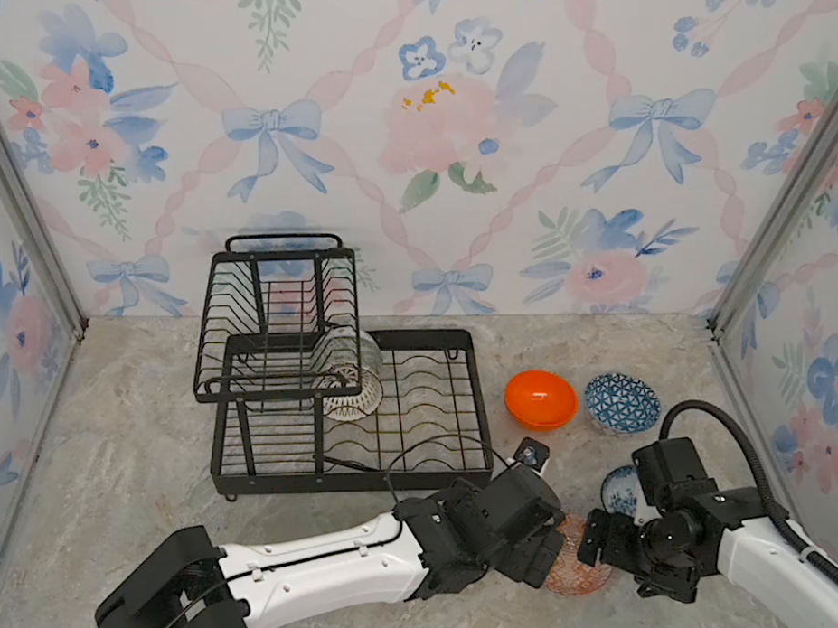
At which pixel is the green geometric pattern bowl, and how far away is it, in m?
(366, 351), 1.096 m
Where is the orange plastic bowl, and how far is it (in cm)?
(535, 400), 108.0 cm
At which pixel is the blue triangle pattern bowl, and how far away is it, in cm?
(616, 403), 109.3 cm
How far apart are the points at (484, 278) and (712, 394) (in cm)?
42.7
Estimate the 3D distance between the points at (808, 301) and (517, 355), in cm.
44.2
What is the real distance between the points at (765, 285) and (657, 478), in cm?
62.7
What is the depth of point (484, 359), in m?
1.176
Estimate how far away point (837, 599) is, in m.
0.503
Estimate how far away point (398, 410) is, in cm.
107.4
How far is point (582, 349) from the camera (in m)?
1.191
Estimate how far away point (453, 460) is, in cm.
103.5
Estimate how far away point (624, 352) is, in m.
1.186
